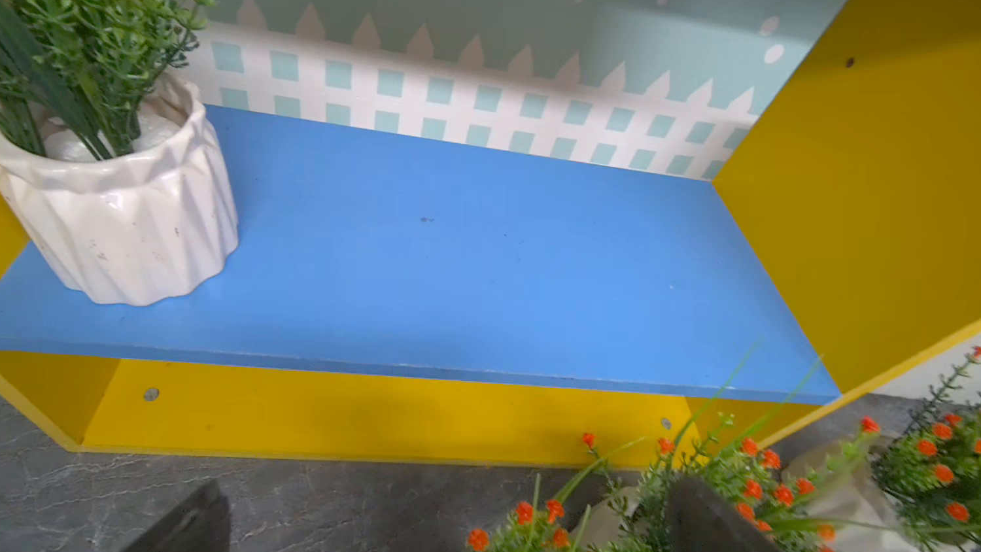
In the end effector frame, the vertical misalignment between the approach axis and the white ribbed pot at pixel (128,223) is 1.6 cm up.
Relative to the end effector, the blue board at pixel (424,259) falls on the left.
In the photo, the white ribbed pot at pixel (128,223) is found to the left of the gripper.
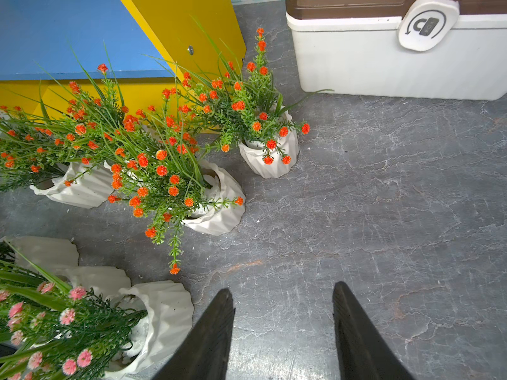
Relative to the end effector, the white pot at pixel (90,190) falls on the left.
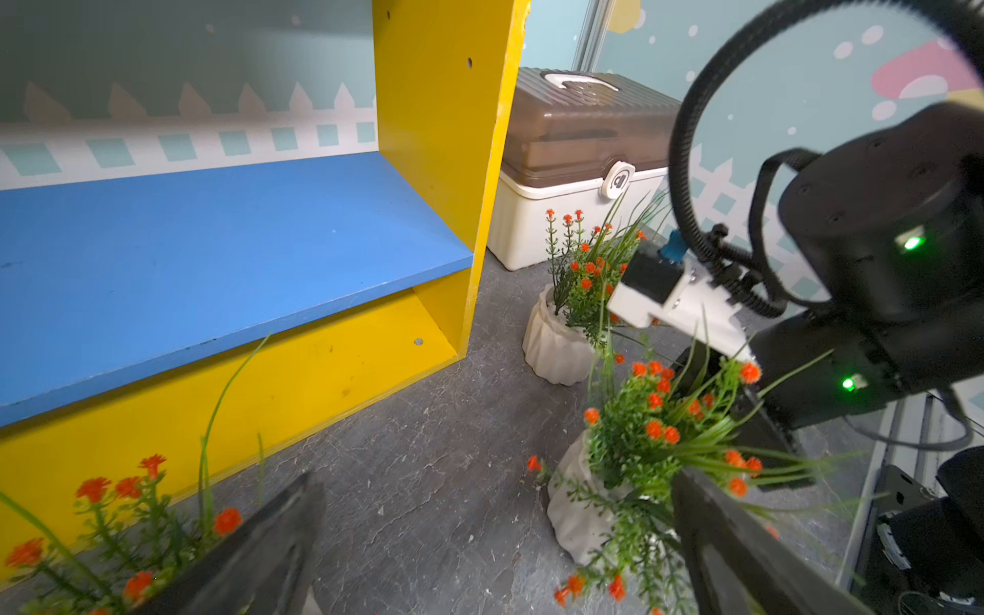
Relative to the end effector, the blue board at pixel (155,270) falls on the left.
